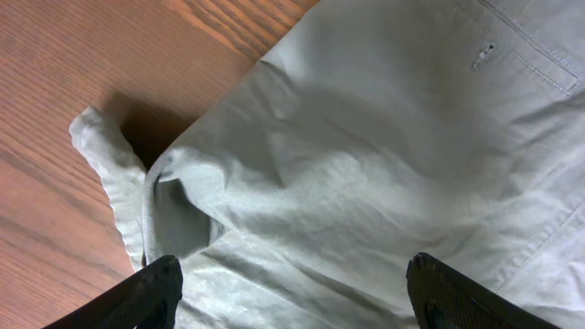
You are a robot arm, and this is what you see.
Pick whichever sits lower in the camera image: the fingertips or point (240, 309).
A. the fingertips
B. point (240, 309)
B
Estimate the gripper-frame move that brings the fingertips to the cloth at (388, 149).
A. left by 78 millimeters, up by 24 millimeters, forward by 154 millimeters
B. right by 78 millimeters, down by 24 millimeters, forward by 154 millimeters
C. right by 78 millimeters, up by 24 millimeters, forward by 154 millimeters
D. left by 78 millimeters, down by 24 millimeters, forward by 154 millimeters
B
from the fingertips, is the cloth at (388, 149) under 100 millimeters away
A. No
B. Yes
A
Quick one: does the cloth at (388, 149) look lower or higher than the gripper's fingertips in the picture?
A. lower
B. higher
B
